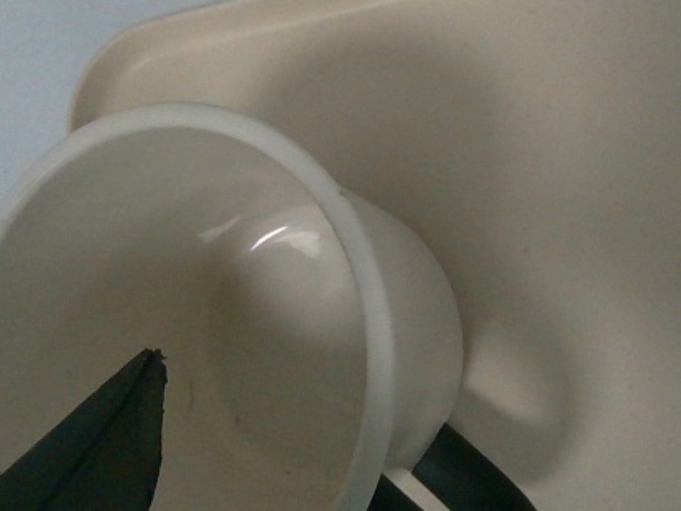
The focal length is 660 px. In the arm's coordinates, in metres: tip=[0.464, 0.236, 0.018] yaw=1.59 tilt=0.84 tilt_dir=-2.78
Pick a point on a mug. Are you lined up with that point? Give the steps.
Mug: pixel (176, 230)
Spot straight below the gripper: (402, 353)
Error right in the picture ≈ -0.080 m
Error up in the picture ≈ 0.036 m
Picture right, in the arm's axes = (cos(yaw), sin(yaw)) = (cos(1.59), sin(1.59)) = (-0.019, 1.000)
Picture up, in the arm's axes = (-sin(yaw), cos(yaw)) = (-1.000, -0.019)
Move = error right × picture right + error up × picture up = -0.080 × (-0.019, 1.000) + 0.036 × (-1.000, -0.019) = (-0.034, -0.081) m
Target = tip + move = (0.464, 0.236) + (-0.034, -0.081) = (0.430, 0.155) m
Length of the move = √((-0.034)² + (-0.081)²) = 0.088 m
Lined up (within 0.02 m)? 0.088 ≥ 0.02, so no
